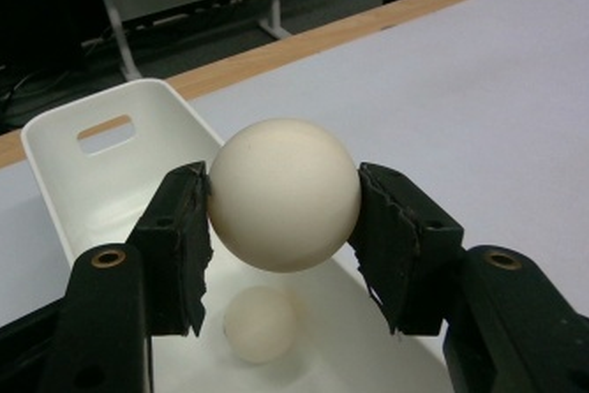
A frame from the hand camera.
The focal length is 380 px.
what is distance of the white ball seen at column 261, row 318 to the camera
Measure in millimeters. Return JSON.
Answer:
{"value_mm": 229}
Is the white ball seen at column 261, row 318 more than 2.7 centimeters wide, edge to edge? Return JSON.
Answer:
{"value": true}
